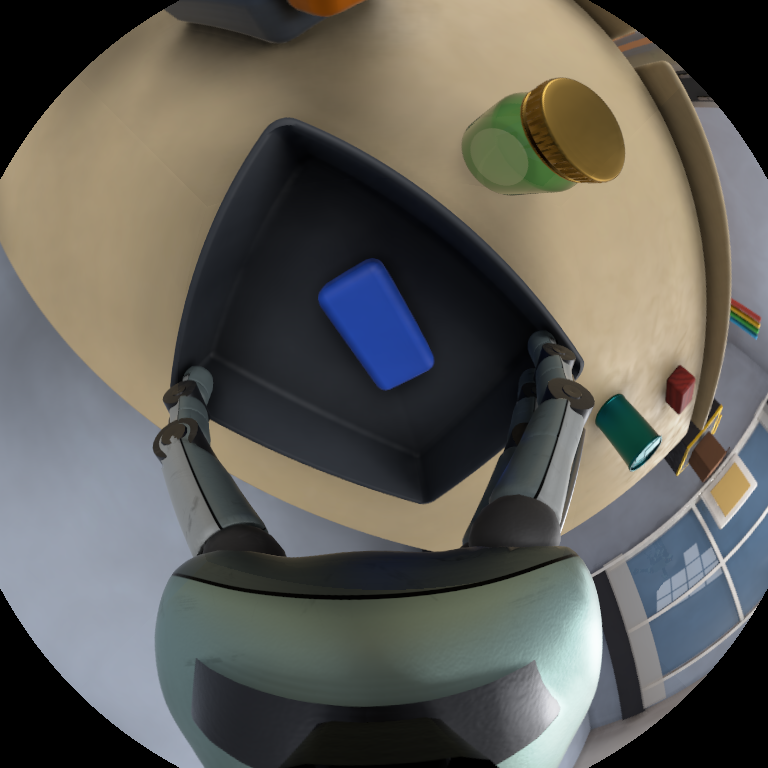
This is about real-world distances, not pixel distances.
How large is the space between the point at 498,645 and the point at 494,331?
0.154 meters

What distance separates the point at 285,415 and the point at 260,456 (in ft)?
0.279

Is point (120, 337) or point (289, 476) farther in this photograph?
point (289, 476)

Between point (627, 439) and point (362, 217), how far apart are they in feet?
0.897

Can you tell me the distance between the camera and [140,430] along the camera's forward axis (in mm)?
424

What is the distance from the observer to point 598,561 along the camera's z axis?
55.35 inches

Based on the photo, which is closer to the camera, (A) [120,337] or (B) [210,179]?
(B) [210,179]

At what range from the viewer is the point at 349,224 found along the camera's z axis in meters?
0.111

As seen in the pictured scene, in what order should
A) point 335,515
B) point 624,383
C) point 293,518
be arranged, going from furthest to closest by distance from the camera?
point 293,518 > point 335,515 > point 624,383

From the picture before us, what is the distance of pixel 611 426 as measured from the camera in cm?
18.5

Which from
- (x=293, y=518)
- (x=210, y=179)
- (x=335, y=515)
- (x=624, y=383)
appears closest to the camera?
(x=210, y=179)

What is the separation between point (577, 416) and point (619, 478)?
0.474 meters

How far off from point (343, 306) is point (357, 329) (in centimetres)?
1.3

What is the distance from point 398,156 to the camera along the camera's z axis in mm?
95

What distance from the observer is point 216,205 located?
9.9cm

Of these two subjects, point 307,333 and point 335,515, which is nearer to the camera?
point 307,333

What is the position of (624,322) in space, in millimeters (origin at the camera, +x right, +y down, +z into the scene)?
(201, -51, 149)

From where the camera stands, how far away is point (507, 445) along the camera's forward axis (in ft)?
0.294

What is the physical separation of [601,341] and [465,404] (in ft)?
0.426

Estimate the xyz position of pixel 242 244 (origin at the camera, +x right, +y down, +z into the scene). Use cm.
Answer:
(-6.7, -6.6, 10.0)

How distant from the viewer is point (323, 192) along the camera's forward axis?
0.330ft

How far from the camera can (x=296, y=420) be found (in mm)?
155

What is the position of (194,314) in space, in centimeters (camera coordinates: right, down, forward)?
(-8.3, -3.1, 9.2)
